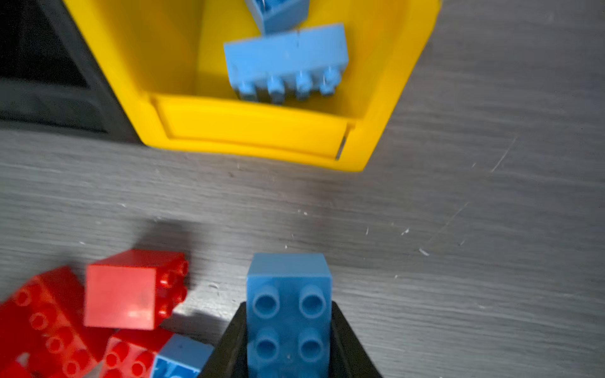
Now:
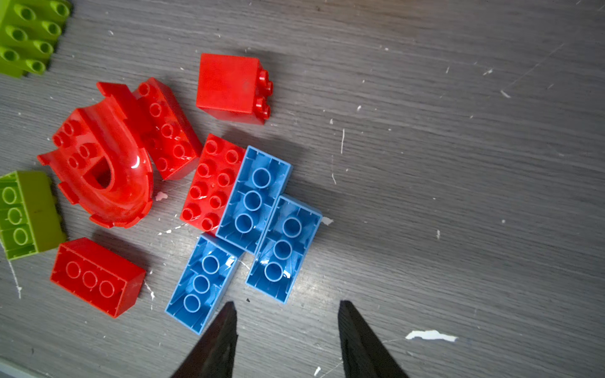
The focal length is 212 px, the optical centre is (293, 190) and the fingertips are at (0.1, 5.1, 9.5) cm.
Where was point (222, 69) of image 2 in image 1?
[113, 283]
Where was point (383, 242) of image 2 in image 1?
out of view
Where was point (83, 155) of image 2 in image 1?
out of view
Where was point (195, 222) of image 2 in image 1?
out of view
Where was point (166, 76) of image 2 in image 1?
[63, 253]
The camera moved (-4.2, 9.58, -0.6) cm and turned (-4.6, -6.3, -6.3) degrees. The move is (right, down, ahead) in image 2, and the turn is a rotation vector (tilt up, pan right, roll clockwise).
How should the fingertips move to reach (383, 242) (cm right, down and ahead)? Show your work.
In image 1: out of view, so can't triangulate
Depth: about 15.5 cm
Right of the camera: about 6.6 cm
Down from the camera: about 3.6 cm
From the fingertips = (right, down, depth) - fingertips = (6.6, 3.6, 15.5) - (0.1, 5.1, 9.5) = (6.5, -1.5, 6.0) cm
Would the fingertips close on that exact spot? no
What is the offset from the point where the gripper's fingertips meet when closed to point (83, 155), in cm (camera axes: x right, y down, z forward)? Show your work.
In image 1: out of view, so can't triangulate
Depth: about 14.6 cm
Right of the camera: about -14.5 cm
Down from the camera: about -2.2 cm
From the fingertips = (right, down, depth) - fingertips = (-14.5, -2.2, 14.6) - (0.1, 5.1, 9.5) = (-14.6, -7.3, 5.1) cm
Would the fingertips close on that exact spot? no
